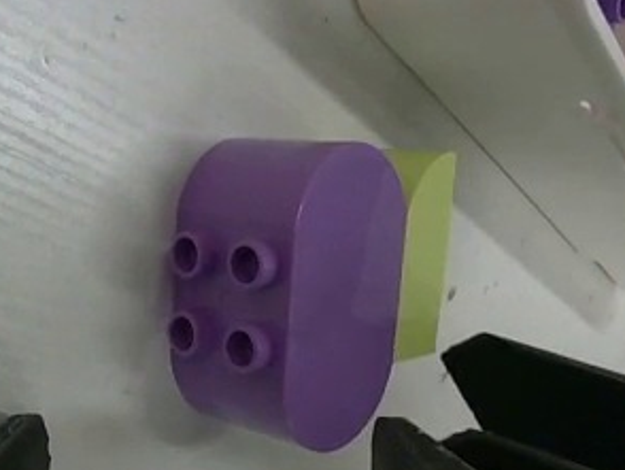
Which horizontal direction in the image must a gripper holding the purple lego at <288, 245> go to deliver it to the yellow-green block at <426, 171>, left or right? right
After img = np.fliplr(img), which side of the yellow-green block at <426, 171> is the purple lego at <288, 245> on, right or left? right
